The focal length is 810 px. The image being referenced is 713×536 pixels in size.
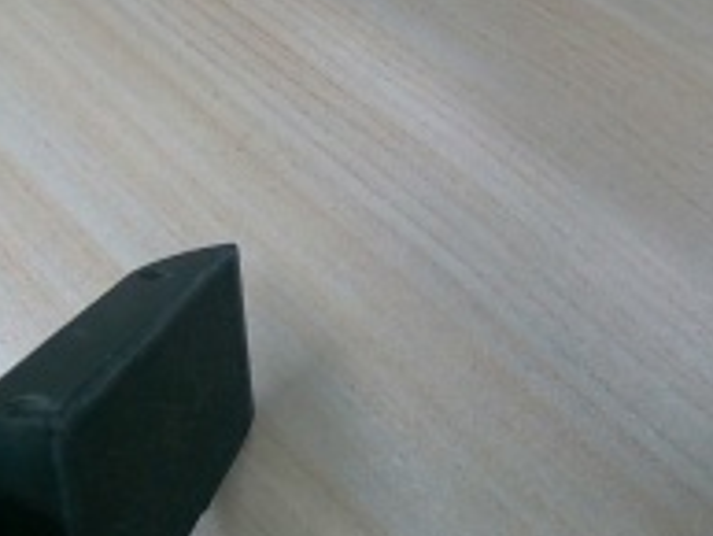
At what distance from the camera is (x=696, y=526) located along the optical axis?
0.087m

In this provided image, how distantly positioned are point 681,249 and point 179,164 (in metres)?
0.072

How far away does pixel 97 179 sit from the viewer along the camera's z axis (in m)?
0.122

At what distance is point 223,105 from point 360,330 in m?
0.044

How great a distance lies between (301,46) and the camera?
0.424 ft

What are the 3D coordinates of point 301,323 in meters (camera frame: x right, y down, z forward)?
(-0.007, 0.007, 0.106)

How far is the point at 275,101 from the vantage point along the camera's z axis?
0.408 ft

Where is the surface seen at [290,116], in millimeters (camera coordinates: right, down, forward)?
(-9, -23, 123)

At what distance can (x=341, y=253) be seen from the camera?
0.110 metres

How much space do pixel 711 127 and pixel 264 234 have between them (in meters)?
0.066

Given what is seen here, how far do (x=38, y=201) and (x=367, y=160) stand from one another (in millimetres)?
46

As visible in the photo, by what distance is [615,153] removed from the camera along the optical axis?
0.363ft

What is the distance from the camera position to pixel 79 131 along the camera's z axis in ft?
0.417

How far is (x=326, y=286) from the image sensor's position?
0.108 meters

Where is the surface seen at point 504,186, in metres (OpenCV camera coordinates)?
(0.021, -0.011, 0.111)

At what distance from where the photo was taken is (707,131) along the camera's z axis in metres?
0.111

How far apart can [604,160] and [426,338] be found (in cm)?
3.6
